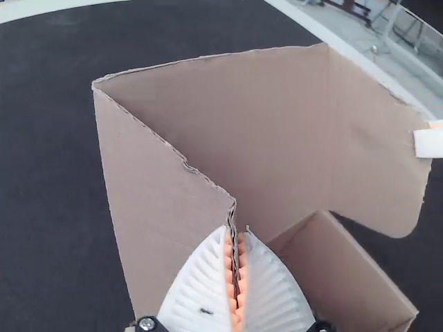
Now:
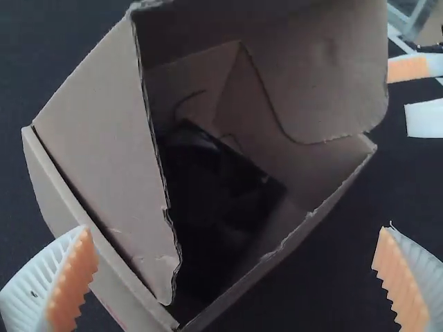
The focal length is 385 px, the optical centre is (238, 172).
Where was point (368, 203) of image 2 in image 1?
out of view
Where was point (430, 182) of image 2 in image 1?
out of view
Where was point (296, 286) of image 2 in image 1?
out of view
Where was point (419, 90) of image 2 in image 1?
out of view
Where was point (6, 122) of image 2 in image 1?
[111, 259]
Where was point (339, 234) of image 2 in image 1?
out of view
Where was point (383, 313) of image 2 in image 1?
out of view
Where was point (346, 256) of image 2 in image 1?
out of view
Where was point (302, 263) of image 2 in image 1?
out of view
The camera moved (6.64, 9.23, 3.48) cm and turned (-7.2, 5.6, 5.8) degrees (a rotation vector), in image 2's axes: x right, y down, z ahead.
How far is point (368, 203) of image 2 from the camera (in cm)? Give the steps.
Same point in image 1: out of view, so can't triangulate
Depth ≈ 33.5 cm
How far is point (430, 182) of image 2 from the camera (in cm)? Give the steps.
Same point in image 1: out of view, so can't triangulate
Depth ≈ 38.2 cm
